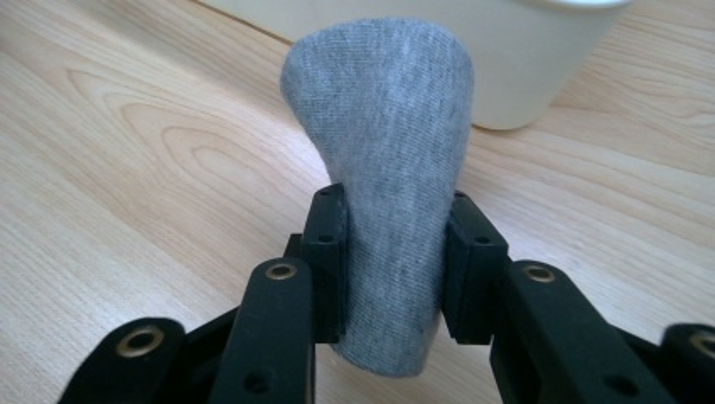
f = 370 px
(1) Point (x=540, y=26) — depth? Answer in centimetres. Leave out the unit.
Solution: 11.8
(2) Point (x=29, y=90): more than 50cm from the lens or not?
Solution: no
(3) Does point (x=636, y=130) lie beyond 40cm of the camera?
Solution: no
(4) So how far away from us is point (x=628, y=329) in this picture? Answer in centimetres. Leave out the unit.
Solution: 14.3
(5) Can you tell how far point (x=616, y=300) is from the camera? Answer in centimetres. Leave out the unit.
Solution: 14.7
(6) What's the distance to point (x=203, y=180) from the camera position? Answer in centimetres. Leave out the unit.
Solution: 17.4
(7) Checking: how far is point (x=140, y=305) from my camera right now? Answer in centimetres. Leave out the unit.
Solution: 15.1
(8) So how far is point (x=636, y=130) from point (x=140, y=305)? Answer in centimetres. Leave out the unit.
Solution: 24.3
